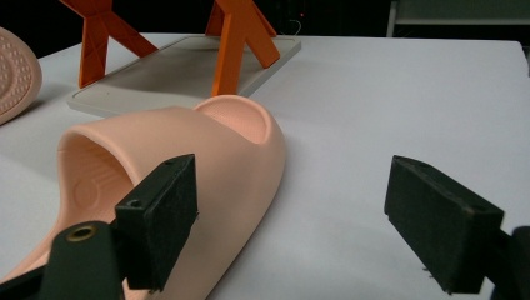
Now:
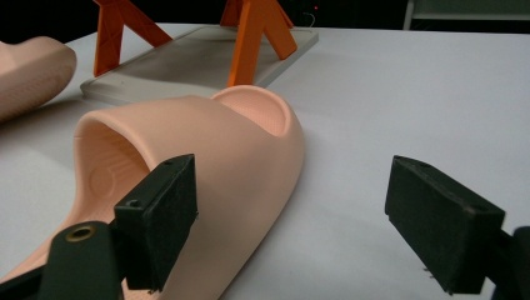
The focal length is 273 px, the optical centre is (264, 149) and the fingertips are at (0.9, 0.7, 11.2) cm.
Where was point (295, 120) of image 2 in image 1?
[276, 128]
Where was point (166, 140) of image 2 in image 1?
[149, 151]
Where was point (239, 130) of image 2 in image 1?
[221, 139]
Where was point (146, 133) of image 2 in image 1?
[129, 145]
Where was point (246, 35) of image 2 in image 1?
[229, 45]
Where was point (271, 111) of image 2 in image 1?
[253, 120]
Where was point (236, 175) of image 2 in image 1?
[218, 183]
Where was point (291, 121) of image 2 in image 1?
[272, 129]
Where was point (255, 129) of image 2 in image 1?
[237, 138]
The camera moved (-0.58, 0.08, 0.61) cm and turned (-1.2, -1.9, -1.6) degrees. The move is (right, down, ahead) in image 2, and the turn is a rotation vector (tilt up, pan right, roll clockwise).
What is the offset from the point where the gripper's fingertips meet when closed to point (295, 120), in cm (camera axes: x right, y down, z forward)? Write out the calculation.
Match in image 1: (276, 128)
Lens distortion: small
Corrected for the turn = (276, 128) rotated by (1.2, 1.9, 1.6) degrees = (286, 123)
Shift in x = 286 − 295 = -9 px, too small to triangulate
Estimated depth ≈ 19.2 cm
Right of the camera = (x − centre x) × depth / focal length = (295 − 264) × 19.2 / 273 = 2.2 cm
Down from the camera = (y − centre y) × depth / focal length = (120 − 149) × 19.2 / 273 = -2.0 cm
From the fingertips = (right, down, depth) − fingertips = (2.2, -2.0, 19.2) − (0.9, 0.7, 11.2) = (1.3, -2.7, 8.0) cm
Between the fingers? no
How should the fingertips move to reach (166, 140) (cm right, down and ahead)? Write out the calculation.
Match in image 1: (149, 151)
Lens distortion: small
Corrected for the turn = (149, 151) rotated by (1.2, 1.9, 1.6) degrees = (160, 142)
Shift in x = 160 − 166 = -6 px, too small to triangulate
Estimated depth ≈ 12.0 cm
Right of the camera = (x − centre x) × depth / focal length = (166 − 264) × 12.0 / 273 = -4.3 cm
Down from the camera = (y − centre y) × depth / focal length = (140 − 149) × 12.0 / 273 = -0.4 cm
From the fingertips = (right, down, depth) − fingertips = (-4.3, -0.4, 12.0) − (0.9, 0.7, 11.2) = (-5.2, -1.1, 0.8) cm
Between the fingers? no
